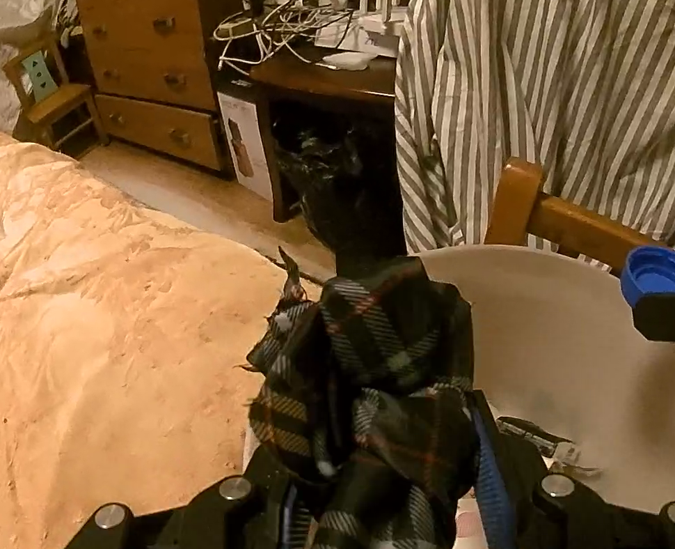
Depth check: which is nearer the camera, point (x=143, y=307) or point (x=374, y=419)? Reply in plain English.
Point (x=374, y=419), by the look of it.
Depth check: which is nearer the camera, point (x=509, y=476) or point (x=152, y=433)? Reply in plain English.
Point (x=509, y=476), by the look of it.
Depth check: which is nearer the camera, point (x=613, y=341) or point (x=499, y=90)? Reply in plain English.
Point (x=613, y=341), by the look of it.
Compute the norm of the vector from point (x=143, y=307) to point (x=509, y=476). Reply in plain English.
Roughly 25.8 cm in a straight line.
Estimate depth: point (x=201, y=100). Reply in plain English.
It's about 113.5 cm away.
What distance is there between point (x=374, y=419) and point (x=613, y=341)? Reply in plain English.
Approximately 23.2 cm.
